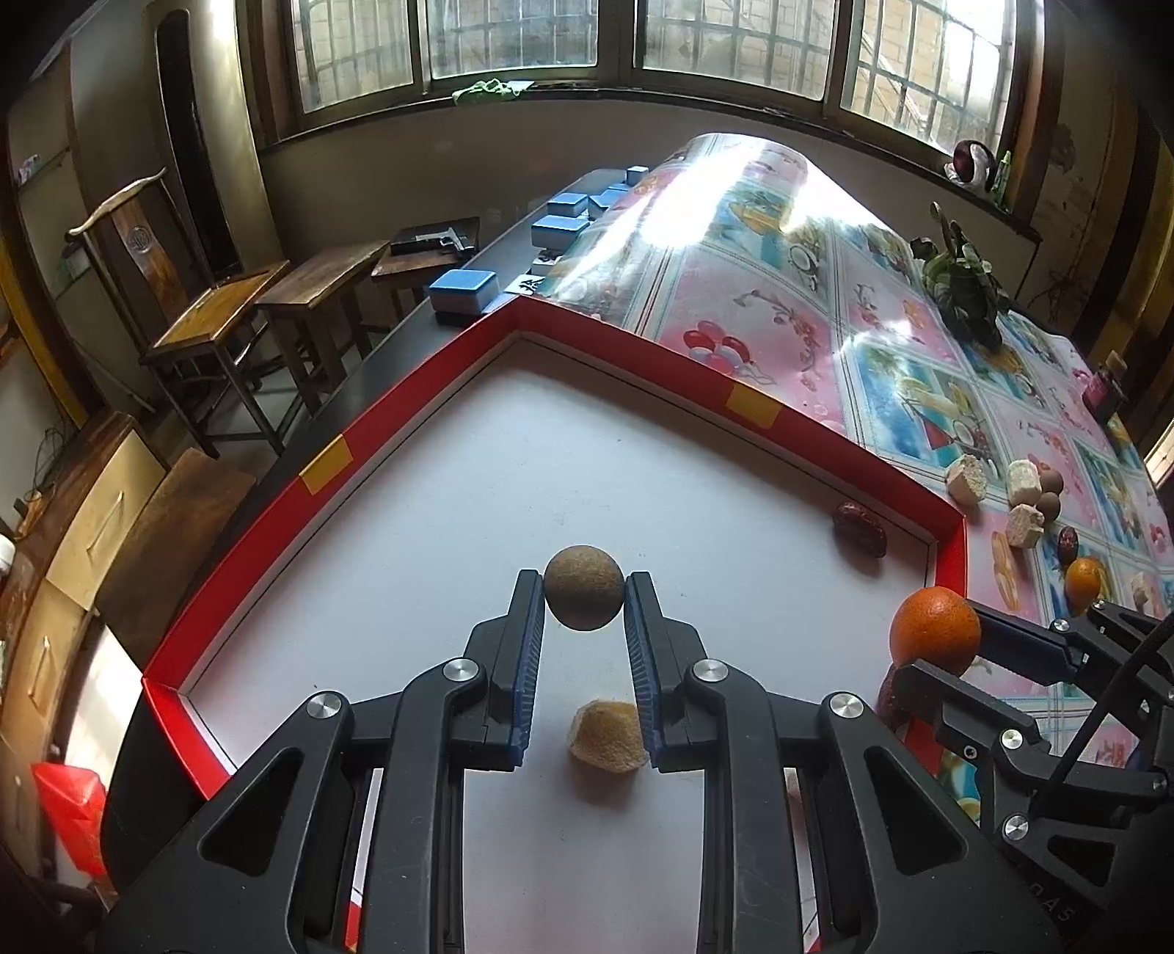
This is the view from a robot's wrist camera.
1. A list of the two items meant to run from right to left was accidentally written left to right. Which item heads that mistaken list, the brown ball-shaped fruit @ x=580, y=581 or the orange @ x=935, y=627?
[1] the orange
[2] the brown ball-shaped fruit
2
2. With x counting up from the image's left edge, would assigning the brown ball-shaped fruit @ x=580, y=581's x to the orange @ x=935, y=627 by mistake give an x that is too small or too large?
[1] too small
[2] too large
1
